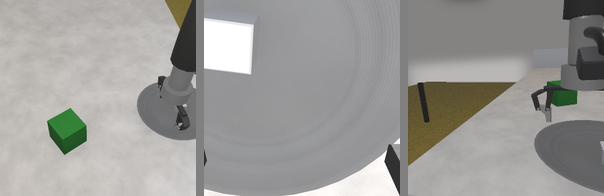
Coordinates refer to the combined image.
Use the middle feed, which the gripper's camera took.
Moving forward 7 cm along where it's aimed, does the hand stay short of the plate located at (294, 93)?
nope
